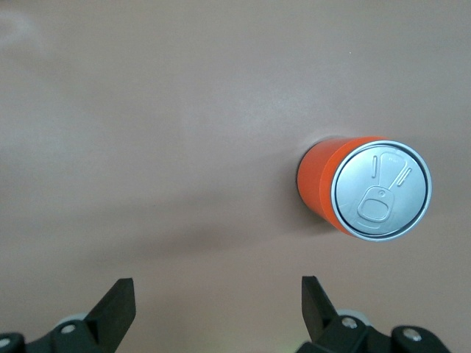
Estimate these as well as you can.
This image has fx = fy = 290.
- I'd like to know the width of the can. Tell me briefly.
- About 16 cm across.
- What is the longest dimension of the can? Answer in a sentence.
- I'd say 24 cm.
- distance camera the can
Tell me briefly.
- Roughly 45 cm from the viewpoint.
